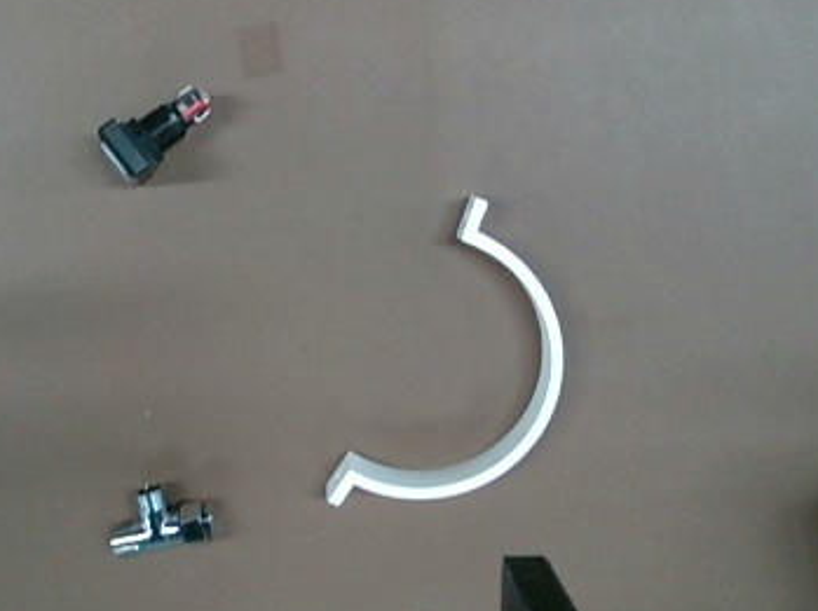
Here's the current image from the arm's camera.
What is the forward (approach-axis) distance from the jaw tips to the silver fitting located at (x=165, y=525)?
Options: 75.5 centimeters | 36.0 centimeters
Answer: 36.0 centimeters
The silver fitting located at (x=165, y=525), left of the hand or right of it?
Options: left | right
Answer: left
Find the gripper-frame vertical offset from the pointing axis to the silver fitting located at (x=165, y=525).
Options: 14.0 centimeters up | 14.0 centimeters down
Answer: 14.0 centimeters down
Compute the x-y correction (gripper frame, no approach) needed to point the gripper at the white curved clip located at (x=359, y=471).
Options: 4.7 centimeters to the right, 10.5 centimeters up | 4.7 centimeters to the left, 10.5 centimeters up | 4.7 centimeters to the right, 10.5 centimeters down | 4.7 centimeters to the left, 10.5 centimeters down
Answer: 4.7 centimeters to the right, 10.5 centimeters down
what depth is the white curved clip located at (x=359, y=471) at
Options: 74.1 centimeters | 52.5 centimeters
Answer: 52.5 centimeters
